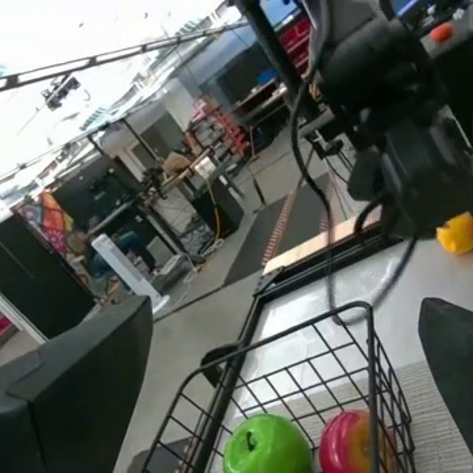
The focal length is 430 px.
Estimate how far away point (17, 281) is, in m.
4.716
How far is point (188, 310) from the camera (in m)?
3.543
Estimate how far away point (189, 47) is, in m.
5.047
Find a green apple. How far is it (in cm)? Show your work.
Pixel: (267, 447)
Edge pixels: (226, 443), (308, 443)
Span in the image = 308 - 226 = 82 px
True span ~ 7.6 cm
Distance from the camera = focal length * true span / span in the image = 430 * 7.6 / 82 = 39.9 cm
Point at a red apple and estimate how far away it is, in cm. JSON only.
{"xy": [346, 434], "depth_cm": 34.3}
